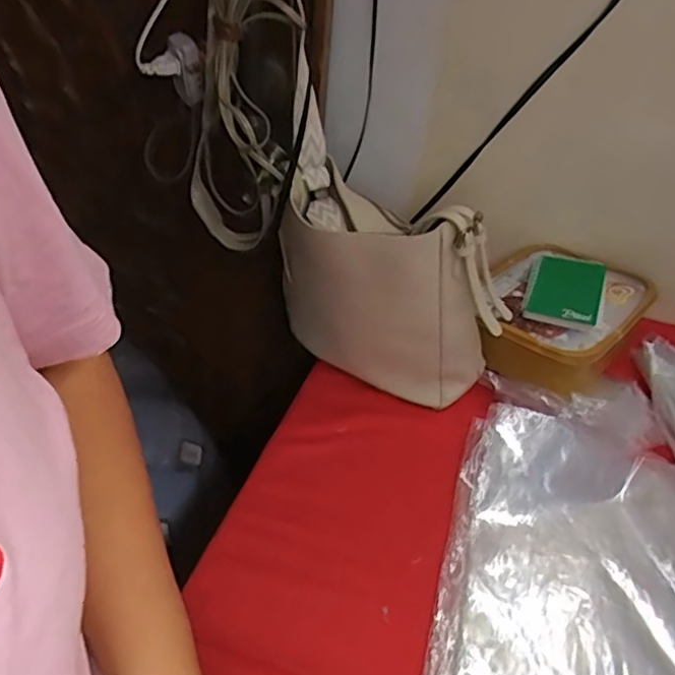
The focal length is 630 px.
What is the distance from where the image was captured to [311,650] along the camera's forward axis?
0.488m

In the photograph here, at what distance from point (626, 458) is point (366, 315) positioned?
29.5 centimetres

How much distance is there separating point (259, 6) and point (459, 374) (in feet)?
1.368

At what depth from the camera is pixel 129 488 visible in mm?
393

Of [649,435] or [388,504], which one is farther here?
[649,435]

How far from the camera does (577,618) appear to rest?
0.518m

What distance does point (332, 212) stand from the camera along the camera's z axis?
2.240ft

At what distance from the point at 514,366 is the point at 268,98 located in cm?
39.1

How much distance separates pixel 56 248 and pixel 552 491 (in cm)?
49.2

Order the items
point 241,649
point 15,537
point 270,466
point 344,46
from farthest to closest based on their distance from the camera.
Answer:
point 344,46, point 270,466, point 241,649, point 15,537

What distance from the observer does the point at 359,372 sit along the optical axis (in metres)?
0.695

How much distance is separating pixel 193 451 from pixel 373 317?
0.483 meters

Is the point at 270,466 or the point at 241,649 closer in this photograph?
the point at 241,649

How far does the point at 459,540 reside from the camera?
567 mm

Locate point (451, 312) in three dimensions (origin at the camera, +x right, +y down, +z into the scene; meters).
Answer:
(0.110, -0.024, 0.606)

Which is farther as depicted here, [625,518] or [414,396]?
[414,396]

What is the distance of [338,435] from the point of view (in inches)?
25.86

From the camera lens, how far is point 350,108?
77.8cm

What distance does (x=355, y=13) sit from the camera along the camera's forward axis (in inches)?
28.37

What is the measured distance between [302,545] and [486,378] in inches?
10.81

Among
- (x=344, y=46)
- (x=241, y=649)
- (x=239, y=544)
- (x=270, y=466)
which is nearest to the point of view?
(x=241, y=649)

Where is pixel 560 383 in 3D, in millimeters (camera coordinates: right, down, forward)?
(234, 49, 662)

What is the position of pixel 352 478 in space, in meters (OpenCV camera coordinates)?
(0.015, 0.138, 0.619)
